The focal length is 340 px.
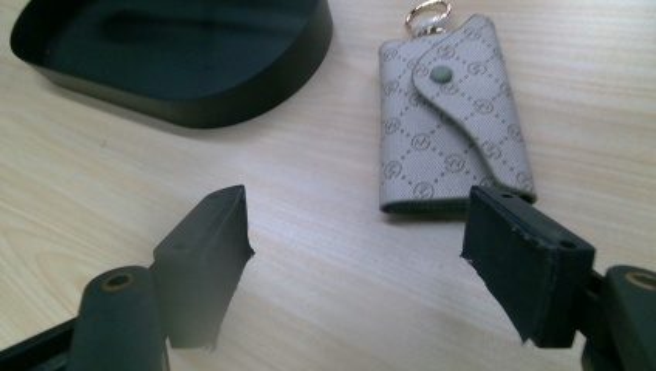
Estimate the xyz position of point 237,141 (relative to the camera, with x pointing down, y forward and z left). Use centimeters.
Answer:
(-2.7, 21.0, 5.6)

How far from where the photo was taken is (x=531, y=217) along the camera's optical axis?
7.8 centimetres

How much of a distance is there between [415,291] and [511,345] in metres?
0.04

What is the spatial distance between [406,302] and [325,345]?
0.04 m

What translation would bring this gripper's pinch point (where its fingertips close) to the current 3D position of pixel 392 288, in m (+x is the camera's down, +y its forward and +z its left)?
(0.040, 0.038, -0.020)

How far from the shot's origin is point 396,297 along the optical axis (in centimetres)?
14.8

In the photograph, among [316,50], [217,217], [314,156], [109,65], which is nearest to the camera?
[217,217]

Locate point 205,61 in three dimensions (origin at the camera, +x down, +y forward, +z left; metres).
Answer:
(-0.093, 0.250, 0.091)

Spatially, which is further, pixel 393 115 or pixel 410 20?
pixel 410 20

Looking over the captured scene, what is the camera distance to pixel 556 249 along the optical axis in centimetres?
6.5

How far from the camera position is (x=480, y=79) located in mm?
158

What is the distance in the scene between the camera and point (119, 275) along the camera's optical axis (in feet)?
0.21

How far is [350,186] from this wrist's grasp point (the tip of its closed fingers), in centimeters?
6.5

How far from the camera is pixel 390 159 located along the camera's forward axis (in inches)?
6.22

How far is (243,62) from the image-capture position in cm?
23.8

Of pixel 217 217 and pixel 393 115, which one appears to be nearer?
pixel 217 217

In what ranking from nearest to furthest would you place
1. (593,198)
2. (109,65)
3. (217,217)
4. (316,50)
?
(217,217)
(593,198)
(316,50)
(109,65)

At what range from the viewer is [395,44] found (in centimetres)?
18.9

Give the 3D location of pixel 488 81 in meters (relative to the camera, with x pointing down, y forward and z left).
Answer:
(-0.049, 0.157, -0.075)

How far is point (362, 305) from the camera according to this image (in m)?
0.15

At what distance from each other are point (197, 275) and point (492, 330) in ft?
0.40

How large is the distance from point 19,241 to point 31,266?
0.082 feet

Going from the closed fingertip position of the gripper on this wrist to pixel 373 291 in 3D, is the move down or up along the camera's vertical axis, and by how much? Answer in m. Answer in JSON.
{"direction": "down", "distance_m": 0.041}

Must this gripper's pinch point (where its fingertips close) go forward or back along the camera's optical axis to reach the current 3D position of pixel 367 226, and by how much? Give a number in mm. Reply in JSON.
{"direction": "forward", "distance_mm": 53}

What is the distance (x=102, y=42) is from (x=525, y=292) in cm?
36.5

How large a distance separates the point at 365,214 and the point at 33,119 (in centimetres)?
28.6
